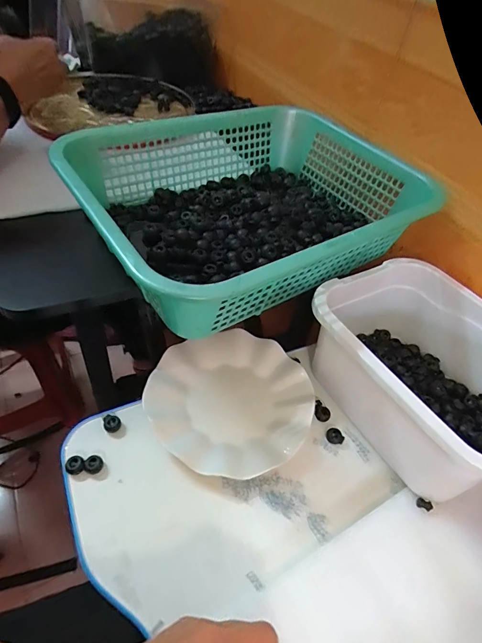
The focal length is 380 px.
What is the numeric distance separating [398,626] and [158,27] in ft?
3.207

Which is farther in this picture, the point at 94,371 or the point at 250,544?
the point at 94,371

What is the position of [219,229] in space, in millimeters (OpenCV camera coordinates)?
(-25, -109, 452)

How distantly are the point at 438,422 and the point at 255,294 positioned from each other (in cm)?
19.3

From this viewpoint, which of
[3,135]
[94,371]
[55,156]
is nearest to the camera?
[55,156]

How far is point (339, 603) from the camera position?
0.329 meters

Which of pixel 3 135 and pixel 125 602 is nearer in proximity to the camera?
pixel 125 602

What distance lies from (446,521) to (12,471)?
1.015m

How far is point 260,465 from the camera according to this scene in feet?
1.271

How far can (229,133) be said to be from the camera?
0.534m

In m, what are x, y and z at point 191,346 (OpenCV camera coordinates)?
(-0.062, 0.031, 0.486)

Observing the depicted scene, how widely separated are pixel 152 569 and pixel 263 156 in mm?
549

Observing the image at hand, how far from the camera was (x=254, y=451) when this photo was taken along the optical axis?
40.2 centimetres

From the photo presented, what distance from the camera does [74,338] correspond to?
1267 millimetres

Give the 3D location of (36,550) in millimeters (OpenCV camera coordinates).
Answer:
(-464, 519, 866)

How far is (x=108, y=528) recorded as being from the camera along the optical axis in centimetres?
35.1

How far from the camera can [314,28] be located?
2.801ft

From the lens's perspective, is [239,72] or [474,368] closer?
[474,368]

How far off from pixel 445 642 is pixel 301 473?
174 millimetres

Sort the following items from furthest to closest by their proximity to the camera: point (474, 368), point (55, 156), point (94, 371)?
point (94, 371)
point (474, 368)
point (55, 156)

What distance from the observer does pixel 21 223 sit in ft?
1.618

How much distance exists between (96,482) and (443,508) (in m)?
0.349

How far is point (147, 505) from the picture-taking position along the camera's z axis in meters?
0.369
